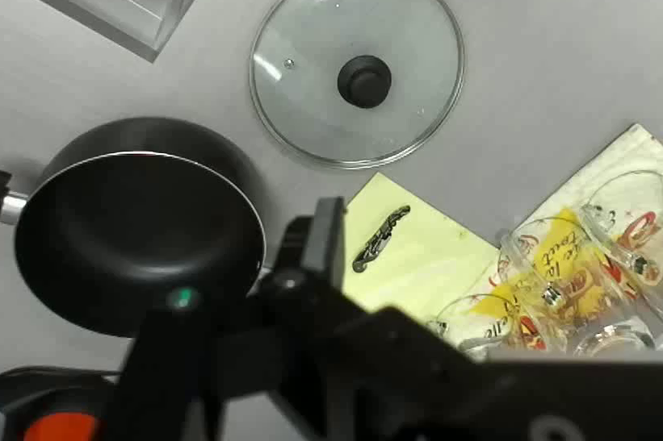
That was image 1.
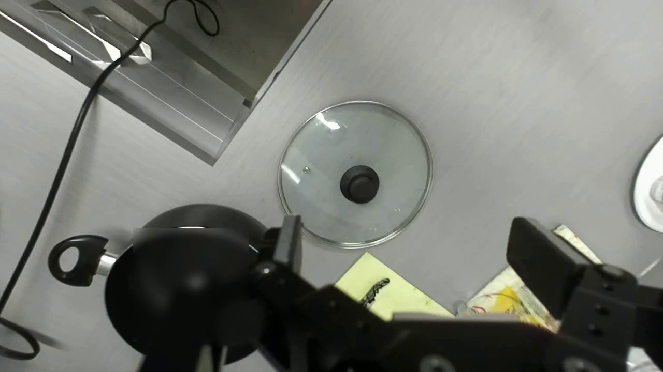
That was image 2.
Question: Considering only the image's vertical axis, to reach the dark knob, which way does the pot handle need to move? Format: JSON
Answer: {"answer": "up"}

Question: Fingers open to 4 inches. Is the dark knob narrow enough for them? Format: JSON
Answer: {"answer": true}

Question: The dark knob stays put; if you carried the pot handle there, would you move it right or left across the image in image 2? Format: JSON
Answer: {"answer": "right"}

